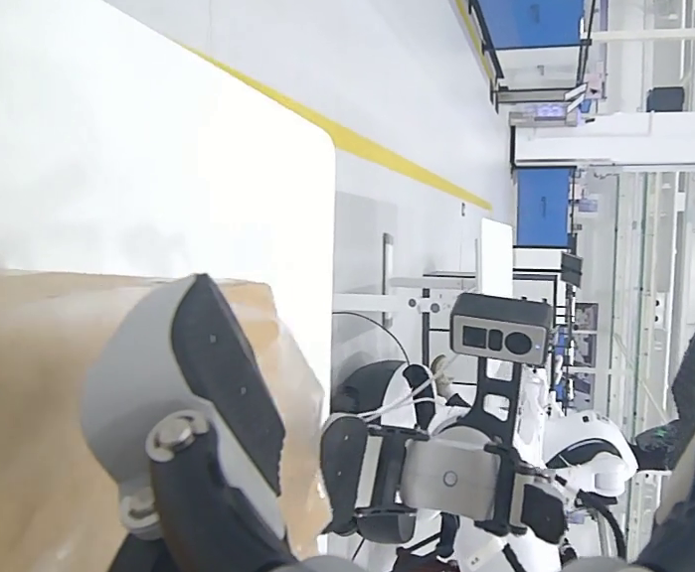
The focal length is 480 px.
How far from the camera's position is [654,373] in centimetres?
546.2

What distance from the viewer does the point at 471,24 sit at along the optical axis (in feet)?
13.304

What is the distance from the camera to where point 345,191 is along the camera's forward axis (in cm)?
216.0

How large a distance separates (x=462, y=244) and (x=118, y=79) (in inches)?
153.92

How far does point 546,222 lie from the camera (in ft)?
19.158

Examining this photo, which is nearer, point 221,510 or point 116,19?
point 221,510

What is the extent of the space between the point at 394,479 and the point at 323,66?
191.9 cm

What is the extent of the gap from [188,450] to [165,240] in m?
0.342

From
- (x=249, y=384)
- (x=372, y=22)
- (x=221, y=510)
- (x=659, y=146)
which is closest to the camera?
(x=221, y=510)

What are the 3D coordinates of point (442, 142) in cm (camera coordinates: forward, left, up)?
(346.8, -69.4, 107.2)

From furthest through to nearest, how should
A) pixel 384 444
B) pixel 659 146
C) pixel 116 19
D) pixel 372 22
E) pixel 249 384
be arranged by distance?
pixel 659 146 > pixel 372 22 > pixel 116 19 > pixel 384 444 > pixel 249 384

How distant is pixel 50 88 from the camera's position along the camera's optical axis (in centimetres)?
31.3

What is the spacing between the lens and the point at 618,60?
484.9 cm

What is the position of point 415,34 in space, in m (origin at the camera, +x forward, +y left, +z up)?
(2.831, -0.390, 1.527)

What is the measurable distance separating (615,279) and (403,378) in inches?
194.72

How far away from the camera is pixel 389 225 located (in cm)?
259.5

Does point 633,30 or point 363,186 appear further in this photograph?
point 633,30

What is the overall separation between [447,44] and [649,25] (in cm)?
292.1

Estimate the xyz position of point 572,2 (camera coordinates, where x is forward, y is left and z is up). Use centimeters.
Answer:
(346.5, -174.7, 229.5)

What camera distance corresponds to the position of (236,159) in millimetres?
469

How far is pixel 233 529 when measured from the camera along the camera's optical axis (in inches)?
2.84

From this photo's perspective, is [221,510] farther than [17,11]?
No

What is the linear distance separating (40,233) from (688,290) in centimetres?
663.7
